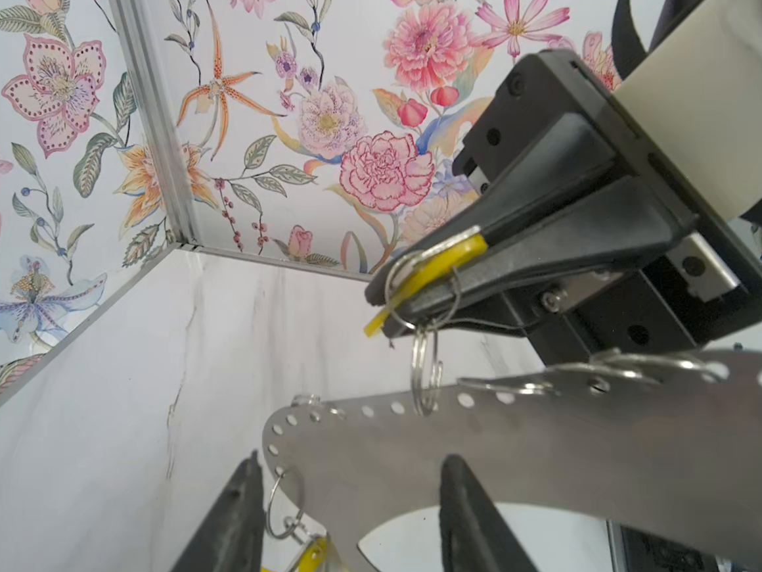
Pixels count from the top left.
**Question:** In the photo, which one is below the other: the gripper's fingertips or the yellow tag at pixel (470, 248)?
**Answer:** The gripper's fingertips appear below the yellow tag at pixel (470, 248) in the photo.

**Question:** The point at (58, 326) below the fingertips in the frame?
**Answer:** No.

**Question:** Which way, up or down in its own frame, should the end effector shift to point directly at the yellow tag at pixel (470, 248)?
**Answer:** Move up.

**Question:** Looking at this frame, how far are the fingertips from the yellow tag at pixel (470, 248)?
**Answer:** That's about 5.6 centimetres.

